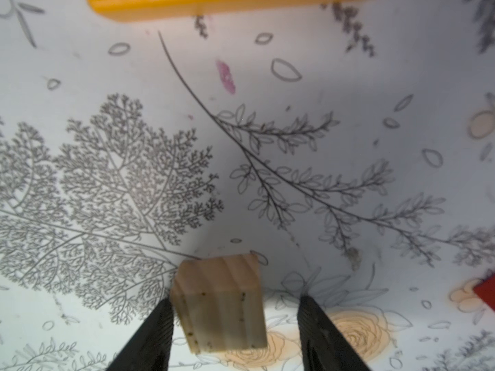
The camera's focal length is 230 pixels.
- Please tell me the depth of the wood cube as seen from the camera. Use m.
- 0.079 m
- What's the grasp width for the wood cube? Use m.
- 0.031 m
